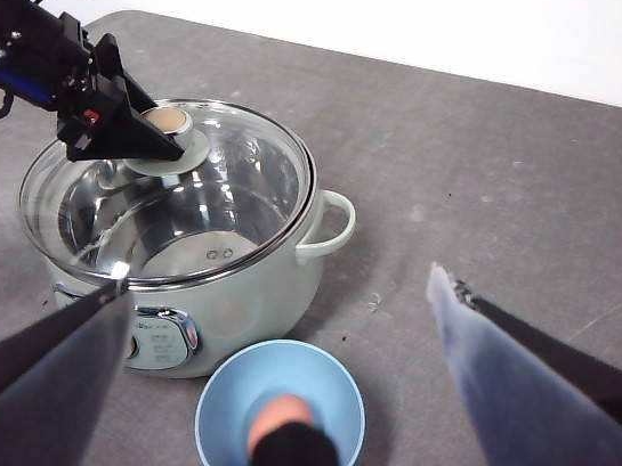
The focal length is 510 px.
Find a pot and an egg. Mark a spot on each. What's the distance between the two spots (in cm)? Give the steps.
Pot: at (253, 294), depth ≈ 38.5 cm
Egg: at (274, 414), depth ≈ 38.3 cm
Difference in the image plane ≈ 9.0 cm
Depth difference = 38.5 - 38.3 = 0.2 cm
Total distance = √(difference in the image plane² + depth difference²) = √(9.0² + 0.2²) = 9.0 cm
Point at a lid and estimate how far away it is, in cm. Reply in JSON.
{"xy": [242, 174], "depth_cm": 51.1}
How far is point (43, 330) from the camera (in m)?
0.10
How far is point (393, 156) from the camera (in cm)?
66.6
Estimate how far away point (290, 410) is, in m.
0.39
